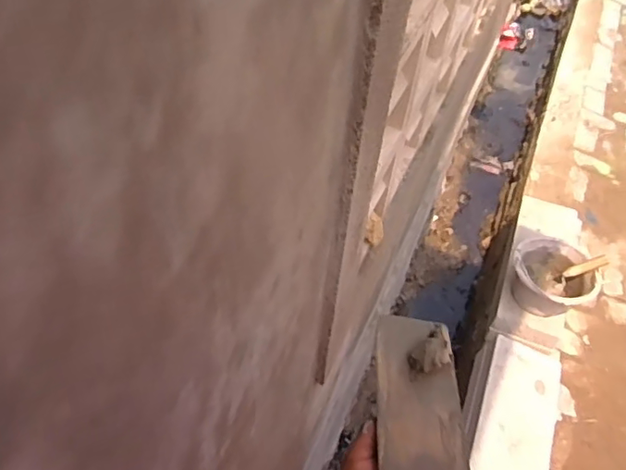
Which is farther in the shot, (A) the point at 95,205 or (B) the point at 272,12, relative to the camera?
(B) the point at 272,12

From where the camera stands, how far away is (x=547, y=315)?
1539 mm

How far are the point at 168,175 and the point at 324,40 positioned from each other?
16.4 centimetres

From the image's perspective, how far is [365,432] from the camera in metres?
0.475

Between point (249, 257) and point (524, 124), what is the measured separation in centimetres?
263.2

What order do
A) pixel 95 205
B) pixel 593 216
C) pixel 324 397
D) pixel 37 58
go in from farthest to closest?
pixel 593 216 → pixel 324 397 → pixel 95 205 → pixel 37 58

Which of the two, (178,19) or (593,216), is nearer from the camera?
(178,19)

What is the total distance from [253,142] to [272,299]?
0.174m

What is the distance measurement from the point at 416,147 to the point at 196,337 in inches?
31.33

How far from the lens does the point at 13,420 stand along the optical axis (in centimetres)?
16.8

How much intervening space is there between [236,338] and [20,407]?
202 mm

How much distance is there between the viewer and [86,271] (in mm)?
177

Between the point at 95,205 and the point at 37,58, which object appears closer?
the point at 37,58

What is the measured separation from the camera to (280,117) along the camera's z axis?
30.3cm

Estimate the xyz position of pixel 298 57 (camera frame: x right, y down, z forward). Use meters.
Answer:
(-0.008, -0.098, 0.297)

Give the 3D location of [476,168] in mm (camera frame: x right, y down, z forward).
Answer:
(743, -301, 2475)

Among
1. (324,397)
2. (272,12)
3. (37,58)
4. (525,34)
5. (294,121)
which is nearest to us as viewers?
(37,58)

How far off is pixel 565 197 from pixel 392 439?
1.845 m

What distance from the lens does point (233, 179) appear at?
26.9 centimetres

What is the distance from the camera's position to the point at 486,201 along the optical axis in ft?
7.672

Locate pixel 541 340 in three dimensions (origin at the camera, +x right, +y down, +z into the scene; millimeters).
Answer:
(628, 292, 1505)

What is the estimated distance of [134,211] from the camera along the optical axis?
194 mm

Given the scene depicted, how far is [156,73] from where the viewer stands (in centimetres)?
17.7
